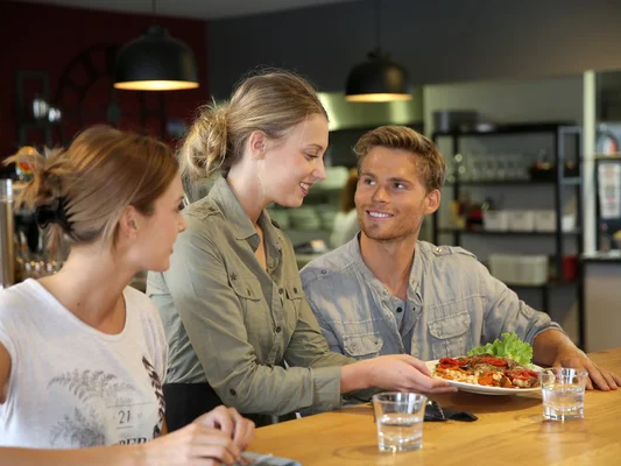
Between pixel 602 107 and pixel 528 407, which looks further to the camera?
pixel 602 107

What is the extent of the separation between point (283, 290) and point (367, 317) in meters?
0.41

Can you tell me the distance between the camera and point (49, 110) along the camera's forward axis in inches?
329

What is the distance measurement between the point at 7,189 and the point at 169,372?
226 centimetres

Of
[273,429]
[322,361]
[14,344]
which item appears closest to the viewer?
[14,344]

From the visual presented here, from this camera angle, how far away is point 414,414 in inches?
70.9

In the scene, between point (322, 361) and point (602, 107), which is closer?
point (322, 361)

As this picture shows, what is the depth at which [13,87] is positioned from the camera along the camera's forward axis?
8.38m

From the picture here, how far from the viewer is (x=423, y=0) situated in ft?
27.4

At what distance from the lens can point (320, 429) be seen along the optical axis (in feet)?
6.49

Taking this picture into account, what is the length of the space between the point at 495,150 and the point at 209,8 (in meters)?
3.13

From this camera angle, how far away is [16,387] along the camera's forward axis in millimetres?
1666

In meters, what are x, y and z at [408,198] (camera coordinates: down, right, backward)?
(-0.10, 0.29, -2.89)

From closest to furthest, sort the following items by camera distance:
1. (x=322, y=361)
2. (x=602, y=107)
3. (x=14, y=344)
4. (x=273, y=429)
(x=14, y=344) < (x=273, y=429) < (x=322, y=361) < (x=602, y=107)

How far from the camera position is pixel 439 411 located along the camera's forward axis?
2062 mm

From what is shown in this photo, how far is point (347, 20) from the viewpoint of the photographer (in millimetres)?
8854

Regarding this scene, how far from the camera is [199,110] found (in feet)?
8.57

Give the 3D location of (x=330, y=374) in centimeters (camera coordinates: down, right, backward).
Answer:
(33, 5, -222)

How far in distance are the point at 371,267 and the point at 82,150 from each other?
1286 millimetres

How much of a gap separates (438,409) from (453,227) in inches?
240

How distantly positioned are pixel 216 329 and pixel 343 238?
205 inches

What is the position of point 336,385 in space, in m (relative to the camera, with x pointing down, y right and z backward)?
(0.35, 0.06, -2.21)

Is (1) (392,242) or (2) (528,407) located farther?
(1) (392,242)
